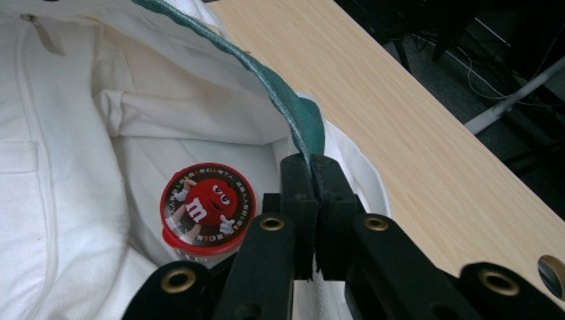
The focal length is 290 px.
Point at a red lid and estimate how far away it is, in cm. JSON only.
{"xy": [208, 196], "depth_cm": 19.7}
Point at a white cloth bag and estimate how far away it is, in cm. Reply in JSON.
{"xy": [137, 99], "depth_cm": 27.6}
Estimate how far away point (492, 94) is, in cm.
162.4
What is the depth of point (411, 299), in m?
0.049
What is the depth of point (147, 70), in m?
0.300
